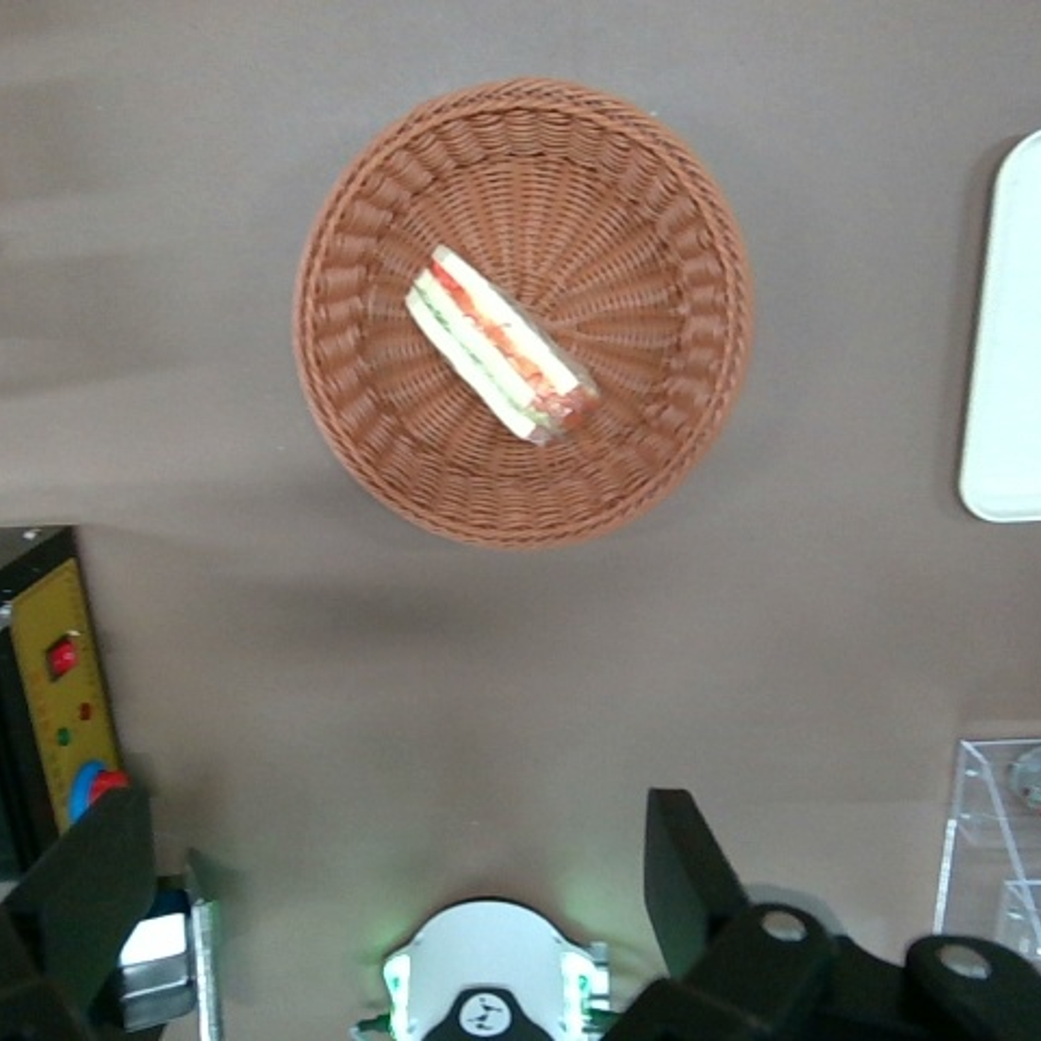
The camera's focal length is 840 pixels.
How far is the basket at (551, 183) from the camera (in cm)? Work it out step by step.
True span ≈ 29.1 cm
Edges: (370, 489), (676, 139)
Span in pixels = √((676 - 370)² + (489 - 139)²) = 465 px
Depth = focal length × true span / span in pixels = 840 × 29.1 / 465 = 52.6 cm
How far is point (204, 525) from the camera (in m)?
0.650
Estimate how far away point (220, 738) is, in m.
0.707
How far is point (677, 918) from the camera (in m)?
0.124
